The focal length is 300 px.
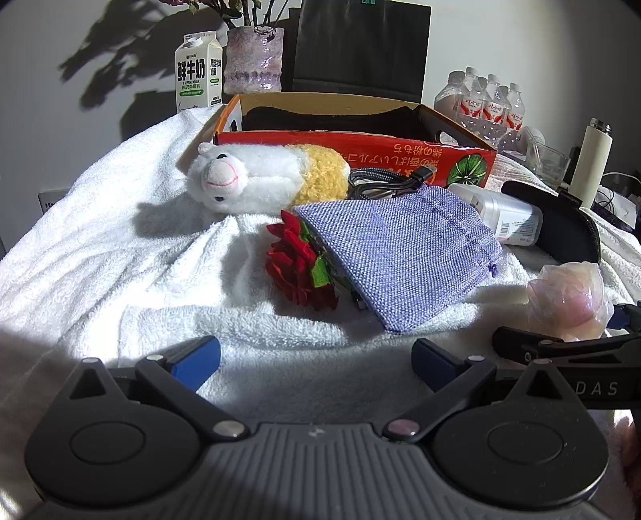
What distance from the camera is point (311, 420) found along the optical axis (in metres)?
0.122

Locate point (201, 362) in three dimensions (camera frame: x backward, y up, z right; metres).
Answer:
(-0.114, -0.039, -0.049)

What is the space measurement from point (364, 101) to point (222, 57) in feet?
0.963

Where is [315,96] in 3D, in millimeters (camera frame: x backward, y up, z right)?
(-426, 276, -4)

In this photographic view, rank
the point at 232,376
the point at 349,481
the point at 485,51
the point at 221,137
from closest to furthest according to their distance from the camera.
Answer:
the point at 349,481, the point at 232,376, the point at 221,137, the point at 485,51

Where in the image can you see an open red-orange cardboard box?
(352, 132)

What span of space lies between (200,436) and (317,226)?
0.121 meters

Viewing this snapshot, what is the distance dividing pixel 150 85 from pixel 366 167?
0.656 metres

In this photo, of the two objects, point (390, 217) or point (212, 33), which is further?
point (212, 33)

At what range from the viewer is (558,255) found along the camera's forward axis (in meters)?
0.213

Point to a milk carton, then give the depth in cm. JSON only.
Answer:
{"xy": [198, 72], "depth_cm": 41.9}

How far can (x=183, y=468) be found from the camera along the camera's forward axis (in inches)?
1.71

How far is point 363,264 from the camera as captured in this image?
0.483ft

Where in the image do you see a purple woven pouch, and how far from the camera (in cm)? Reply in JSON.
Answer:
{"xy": [400, 256], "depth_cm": 16.7}

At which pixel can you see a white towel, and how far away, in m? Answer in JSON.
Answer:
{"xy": [100, 248], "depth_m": 0.202}

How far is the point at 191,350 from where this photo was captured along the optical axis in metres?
0.111

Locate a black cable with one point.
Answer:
[384,180]

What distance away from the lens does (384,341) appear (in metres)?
0.151

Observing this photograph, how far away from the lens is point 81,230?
22.2cm

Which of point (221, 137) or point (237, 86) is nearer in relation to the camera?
point (221, 137)

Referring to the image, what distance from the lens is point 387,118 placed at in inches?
17.16

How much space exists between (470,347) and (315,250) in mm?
104

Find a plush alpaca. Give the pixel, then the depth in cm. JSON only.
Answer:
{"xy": [257, 180], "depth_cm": 18.0}
